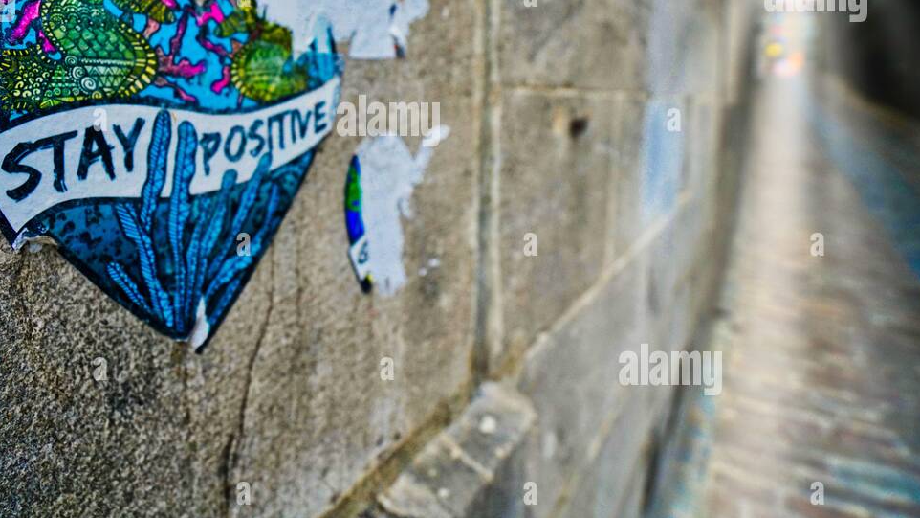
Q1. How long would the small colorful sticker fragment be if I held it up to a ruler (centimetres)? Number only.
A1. 3.5

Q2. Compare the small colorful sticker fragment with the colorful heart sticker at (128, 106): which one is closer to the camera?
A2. colorful heart sticker

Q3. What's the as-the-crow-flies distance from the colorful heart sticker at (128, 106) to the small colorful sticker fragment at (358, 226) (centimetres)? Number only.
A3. 7.4

